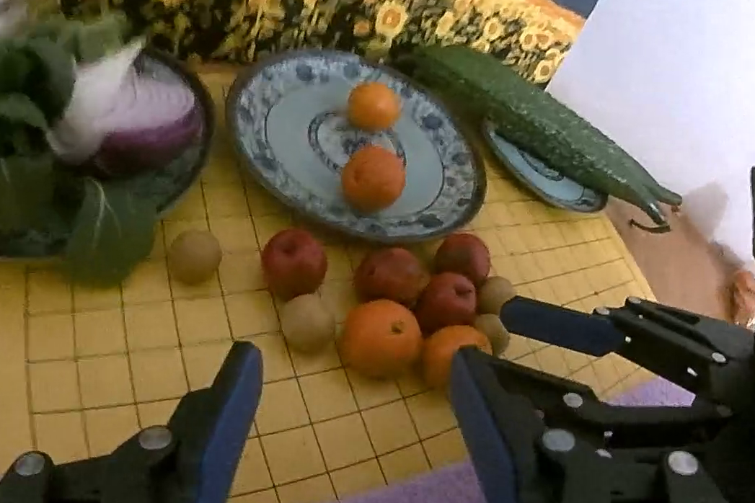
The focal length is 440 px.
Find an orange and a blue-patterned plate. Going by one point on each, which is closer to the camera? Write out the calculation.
Orange: at (380, 344), depth ≈ 18.4 cm
Blue-patterned plate: at (288, 123), depth ≈ 27.6 cm
Comparison: 18.4 < 27.6
Closer to the camera: orange
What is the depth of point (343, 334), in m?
0.194
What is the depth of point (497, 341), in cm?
21.6
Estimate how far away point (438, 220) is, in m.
0.262
